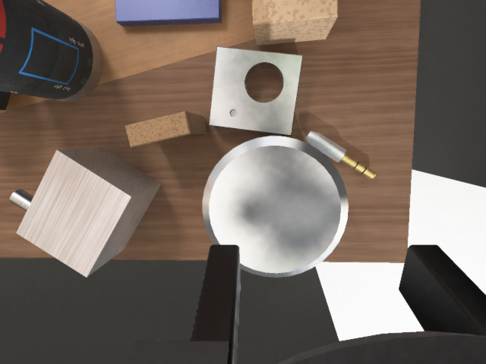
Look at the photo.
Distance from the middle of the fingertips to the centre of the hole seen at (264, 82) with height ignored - 8.5 centimeters
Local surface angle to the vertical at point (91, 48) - 1 deg
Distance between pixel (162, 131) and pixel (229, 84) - 6.4 centimeters
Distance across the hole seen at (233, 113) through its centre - 0.6 centimeters
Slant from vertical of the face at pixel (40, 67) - 0 deg
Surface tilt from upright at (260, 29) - 0 deg
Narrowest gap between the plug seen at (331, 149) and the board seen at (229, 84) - 1.2 centimeters
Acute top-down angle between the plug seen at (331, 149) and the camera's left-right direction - 32 deg
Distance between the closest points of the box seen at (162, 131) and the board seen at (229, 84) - 0.6 centimeters
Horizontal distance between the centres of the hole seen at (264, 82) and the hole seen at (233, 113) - 3.2 centimeters
